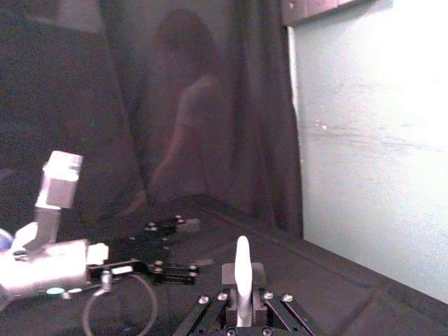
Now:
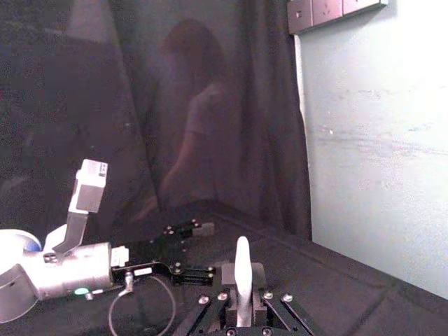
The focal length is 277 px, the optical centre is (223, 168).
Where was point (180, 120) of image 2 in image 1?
[170, 113]
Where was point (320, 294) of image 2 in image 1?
[308, 293]
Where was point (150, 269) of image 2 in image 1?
[129, 268]
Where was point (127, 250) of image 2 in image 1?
[107, 247]
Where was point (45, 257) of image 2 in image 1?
[15, 255]
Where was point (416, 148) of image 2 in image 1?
[410, 144]
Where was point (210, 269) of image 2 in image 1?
[193, 267]
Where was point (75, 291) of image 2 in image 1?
[48, 291]
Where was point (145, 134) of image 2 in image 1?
[134, 126]
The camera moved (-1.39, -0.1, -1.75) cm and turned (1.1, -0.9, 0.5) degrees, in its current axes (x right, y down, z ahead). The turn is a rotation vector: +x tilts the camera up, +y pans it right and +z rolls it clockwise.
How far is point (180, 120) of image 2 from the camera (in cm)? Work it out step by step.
Same point in image 1: (170, 113)
Lens distortion: small
Corrected for the turn = (170, 113) rotated by (-1.1, 0.9, -0.5) degrees = (174, 119)
Shift in x = 174 - 180 = -6 px, too small to triangulate
Depth by eye ≈ 79.5 cm
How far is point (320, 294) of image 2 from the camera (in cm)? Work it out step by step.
Same point in image 1: (308, 293)
Lens distortion: small
Corrected for the turn = (308, 293) rotated by (-1.1, 0.9, -0.5) degrees = (315, 299)
Shift in x = 315 - 320 = -5 px, too small to triangulate
Depth by eye ≈ 43.0 cm
